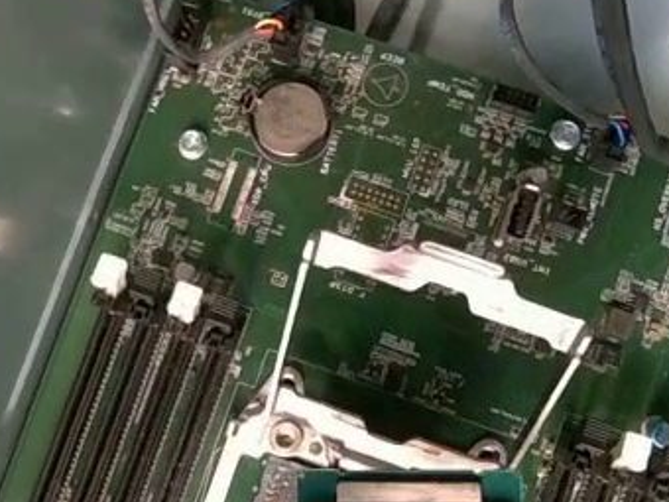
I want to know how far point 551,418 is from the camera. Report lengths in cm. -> The camera is 20.1 cm from point 551,418.
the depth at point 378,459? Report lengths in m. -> It's roughly 0.193 m from the lens.
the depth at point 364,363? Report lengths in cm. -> I'd say 20.5 cm.
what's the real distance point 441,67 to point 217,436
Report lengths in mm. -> About 116 mm apart.
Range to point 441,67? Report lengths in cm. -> Approximately 21.3 cm.
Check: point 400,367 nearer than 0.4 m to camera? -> yes
